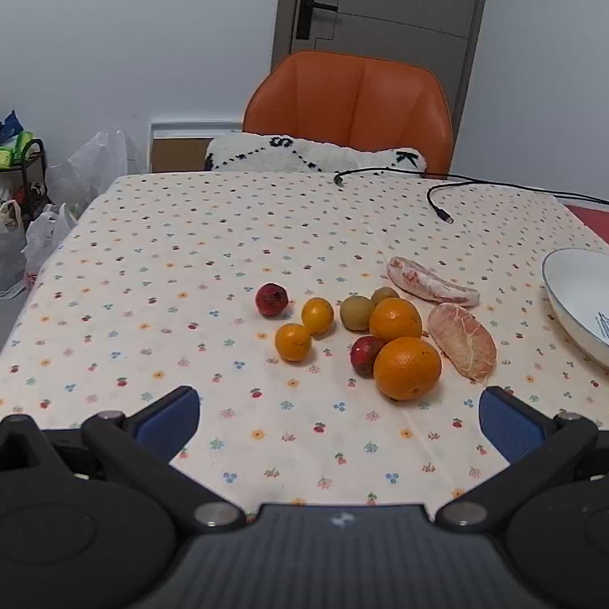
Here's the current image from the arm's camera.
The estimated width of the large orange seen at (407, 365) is 43 mm.
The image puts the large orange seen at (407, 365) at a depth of 251 mm.
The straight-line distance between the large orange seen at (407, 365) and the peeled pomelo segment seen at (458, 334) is 78 mm.
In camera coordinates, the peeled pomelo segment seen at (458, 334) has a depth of 311 mm.
